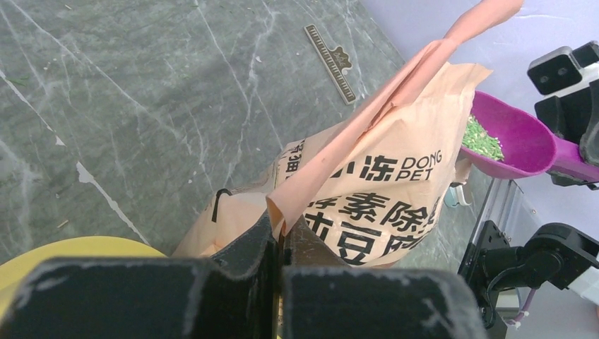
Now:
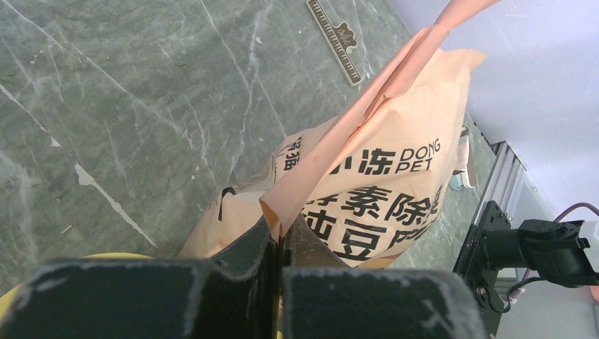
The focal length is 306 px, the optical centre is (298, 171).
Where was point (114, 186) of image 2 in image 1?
[113, 185]
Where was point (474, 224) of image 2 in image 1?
[472, 243]
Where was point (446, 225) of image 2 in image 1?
[443, 242]
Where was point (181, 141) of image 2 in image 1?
[180, 147]
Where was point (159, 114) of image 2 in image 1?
[160, 120]
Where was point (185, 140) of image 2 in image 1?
[184, 145]
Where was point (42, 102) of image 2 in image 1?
[51, 103]
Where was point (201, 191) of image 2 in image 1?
[198, 194]
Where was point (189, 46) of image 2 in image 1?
[193, 61]
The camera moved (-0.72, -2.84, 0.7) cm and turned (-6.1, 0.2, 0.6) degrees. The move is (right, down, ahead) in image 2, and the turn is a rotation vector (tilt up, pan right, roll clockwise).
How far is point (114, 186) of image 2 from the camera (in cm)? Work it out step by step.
In image 1: (113, 185)
Lens distortion: small
Without the rotation = (113, 185) rotated by (6.1, -0.2, -0.6) degrees = (111, 154)
Parallax in y = 154 − 186 = -32 px
Pixels from centre = 154 − 171 = -17 px
Depth = (focal length × move down − pixels from centre × move ahead) ÷ parallax = (306 × (-2.84) − (-17) × 0.7) ÷ (-32) = (-869.04 − (-11.9)) ÷ (-32) = -857.14 ÷ (-32) = 26.8 cm
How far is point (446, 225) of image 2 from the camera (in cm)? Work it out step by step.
In image 1: (443, 242)
Lens distortion: small
Without the rotation = (443, 242) rotated by (6.1, -0.2, -0.6) degrees = (440, 207)
Parallax in y = 207 − 225 = -18 px
Pixels from centre = 207 − 171 = 36 px
Depth = (focal length × move down − pixels from centre × move ahead) ÷ parallax = (306 × (-2.84) − 36 × 0.7) ÷ (-18) = (-869.04 − 25.2) ÷ (-18) = -894.24 ÷ (-18) = 49.7 cm
